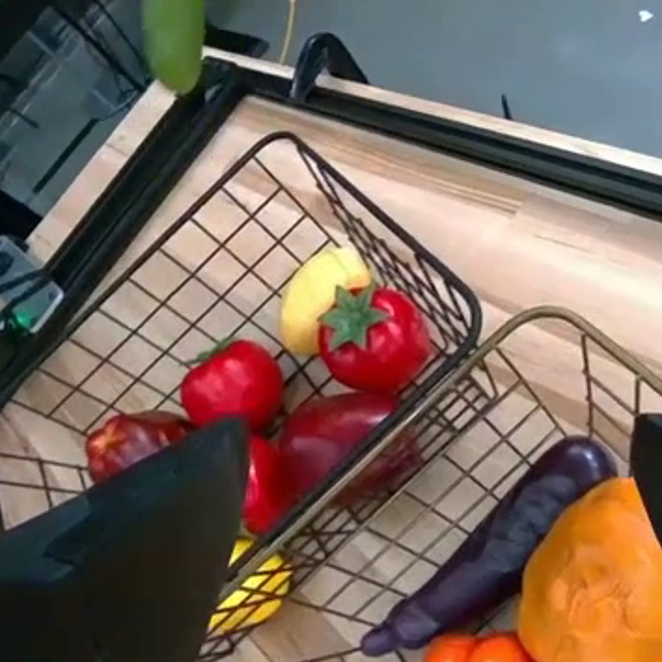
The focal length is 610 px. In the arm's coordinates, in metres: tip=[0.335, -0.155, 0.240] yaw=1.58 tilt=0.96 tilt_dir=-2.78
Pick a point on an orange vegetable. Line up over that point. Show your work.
Orange vegetable: pixel (606, 597)
Spot straight below the gripper: (608, 576)
Offset right in the picture ≈ -0.002 m
Offset up in the picture ≈ -0.008 m
Picture right, in the arm's axes = (cos(yaw), sin(yaw)) = (cos(1.58), sin(1.58)) = (-0.009, 1.000)
Picture up, in the arm's axes = (-sin(yaw), cos(yaw)) = (-1.000, -0.009)
Move = offset right · picture right + offset up · picture up = -0.002 · (-0.009, 1.000) + (-0.008) · (-1.000, -0.009) = (0.008, -0.002) m
New position = tip + move = (0.335, -0.155) + (0.008, -0.002) = (0.343, -0.157) m
Distance to move = √(0.008² + (-0.002)²) = 0.008 m
Lined up before moving (within 0.02 m)? 0.008 < 0.02, so yes
